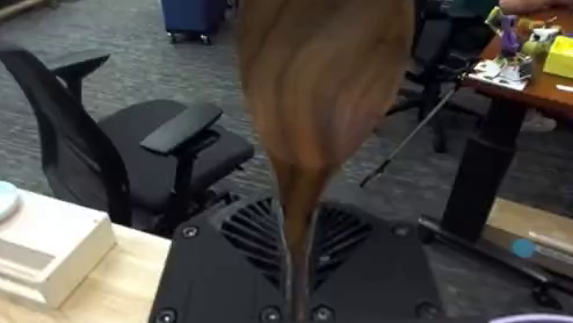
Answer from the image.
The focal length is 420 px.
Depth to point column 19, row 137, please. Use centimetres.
It's about 219.8 cm away.
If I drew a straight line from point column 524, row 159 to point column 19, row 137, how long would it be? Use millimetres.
Approximately 2624 mm.
